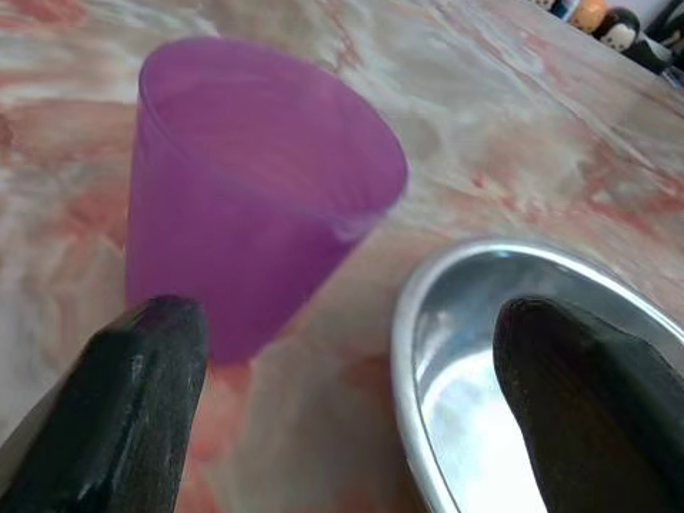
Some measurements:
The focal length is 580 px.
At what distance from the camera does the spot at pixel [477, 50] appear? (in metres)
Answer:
The camera is 0.560 m from the spot at pixel [477, 50].
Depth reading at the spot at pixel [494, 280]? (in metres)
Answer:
Its depth is about 0.226 m.
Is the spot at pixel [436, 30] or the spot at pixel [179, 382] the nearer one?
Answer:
The spot at pixel [179, 382] sits closer.
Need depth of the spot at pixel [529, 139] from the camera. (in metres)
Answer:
It's 0.458 m away.
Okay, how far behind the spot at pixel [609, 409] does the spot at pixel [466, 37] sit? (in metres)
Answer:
Around 0.503 m deeper.
